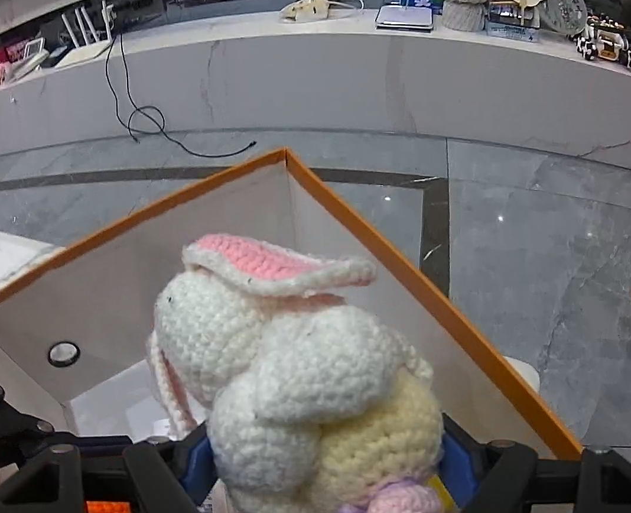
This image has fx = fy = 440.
> Please tell me the depth of pixel column 281, row 103 as seen from the camera. [millimeters] Tell me briefly.
It's about 1223 mm away.
> What's the distance from my viewpoint to pixel column 520, row 222 (millimeters)? Tell me briefly.
Around 944 mm.
> Quick one: depth of pixel column 204, row 23 (millimeters)? Tell me briefly.
Depth: 1251 mm.
> Report the depth value at pixel column 22, row 293. [millimeters] Tell me briefly.
Depth: 207 mm.
